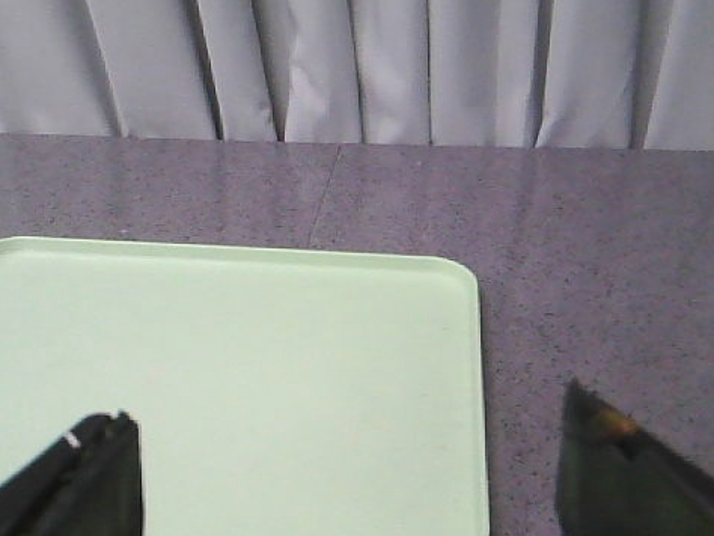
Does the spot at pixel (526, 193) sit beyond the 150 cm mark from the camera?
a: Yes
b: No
b
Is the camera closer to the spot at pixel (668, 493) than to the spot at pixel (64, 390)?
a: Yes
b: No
a
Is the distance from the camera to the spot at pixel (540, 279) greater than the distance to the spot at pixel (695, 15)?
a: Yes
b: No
b
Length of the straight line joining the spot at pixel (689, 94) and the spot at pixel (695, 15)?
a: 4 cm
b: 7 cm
b
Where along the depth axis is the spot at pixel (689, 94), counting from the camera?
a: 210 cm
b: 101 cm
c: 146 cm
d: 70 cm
d
